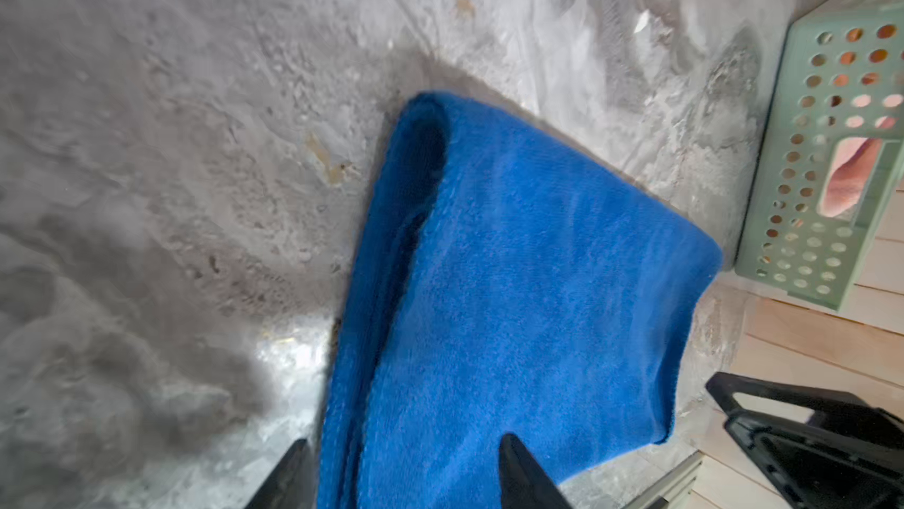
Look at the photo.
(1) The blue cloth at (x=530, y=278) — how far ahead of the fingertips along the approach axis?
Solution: 2.6 inches more.
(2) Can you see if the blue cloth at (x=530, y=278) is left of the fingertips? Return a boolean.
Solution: false
